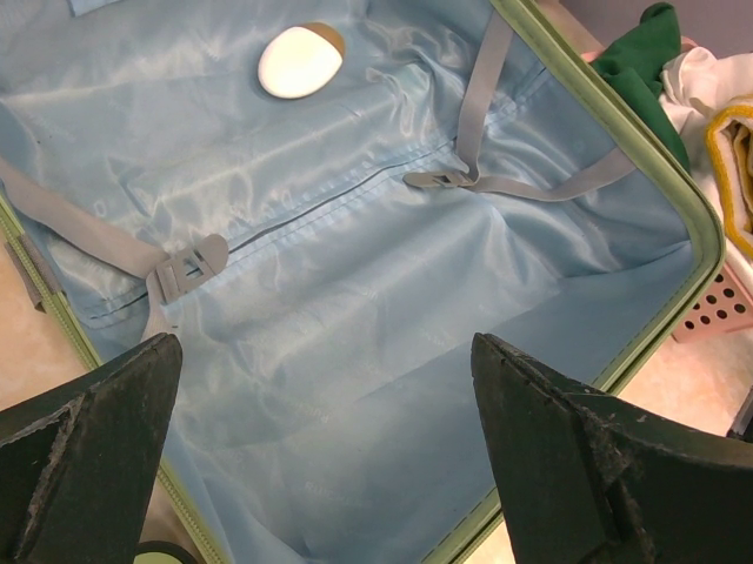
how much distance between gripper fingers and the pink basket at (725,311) approximately 448 mm
